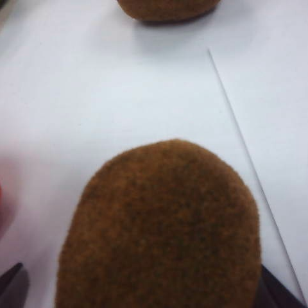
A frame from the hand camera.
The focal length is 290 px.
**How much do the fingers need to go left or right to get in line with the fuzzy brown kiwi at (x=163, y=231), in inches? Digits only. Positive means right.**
0.3

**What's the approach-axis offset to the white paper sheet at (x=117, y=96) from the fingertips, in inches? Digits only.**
3.8

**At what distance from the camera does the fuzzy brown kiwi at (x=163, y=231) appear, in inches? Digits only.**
2.8

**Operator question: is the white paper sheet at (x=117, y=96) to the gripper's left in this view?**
yes

